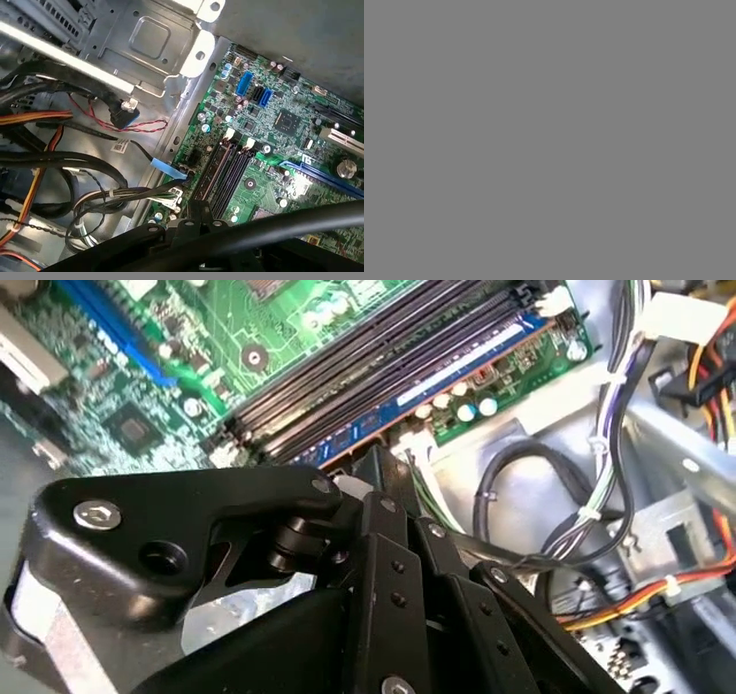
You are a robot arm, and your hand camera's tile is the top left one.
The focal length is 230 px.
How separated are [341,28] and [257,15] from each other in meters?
0.056

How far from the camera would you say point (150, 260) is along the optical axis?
8.0 centimetres

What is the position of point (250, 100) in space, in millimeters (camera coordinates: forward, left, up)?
(219, -66, 37)

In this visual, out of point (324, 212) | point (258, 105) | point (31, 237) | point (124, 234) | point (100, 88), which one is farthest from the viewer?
point (258, 105)

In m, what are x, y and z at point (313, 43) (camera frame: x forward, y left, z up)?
(0.169, -0.100, 0.073)

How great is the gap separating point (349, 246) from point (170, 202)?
20.0 centimetres

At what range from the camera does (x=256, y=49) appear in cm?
21.6

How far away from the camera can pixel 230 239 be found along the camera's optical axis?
86mm

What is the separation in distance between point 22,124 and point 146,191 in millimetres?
109

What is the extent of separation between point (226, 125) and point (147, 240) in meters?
0.151

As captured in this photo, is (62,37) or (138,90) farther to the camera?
(62,37)

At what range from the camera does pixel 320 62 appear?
0.190 meters

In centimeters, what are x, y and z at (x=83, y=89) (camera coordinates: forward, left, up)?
(13.5, 6.0, 3.0)

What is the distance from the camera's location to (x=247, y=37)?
8.00 inches

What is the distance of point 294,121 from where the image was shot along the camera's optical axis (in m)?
0.225

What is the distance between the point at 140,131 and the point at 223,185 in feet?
0.328

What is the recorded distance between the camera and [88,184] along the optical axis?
0.233 metres

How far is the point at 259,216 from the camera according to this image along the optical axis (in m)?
0.228

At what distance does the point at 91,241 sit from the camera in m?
0.197

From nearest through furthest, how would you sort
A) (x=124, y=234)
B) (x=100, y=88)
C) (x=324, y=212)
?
(x=324, y=212), (x=124, y=234), (x=100, y=88)

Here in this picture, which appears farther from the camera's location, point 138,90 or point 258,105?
point 258,105

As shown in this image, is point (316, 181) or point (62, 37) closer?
point (62, 37)
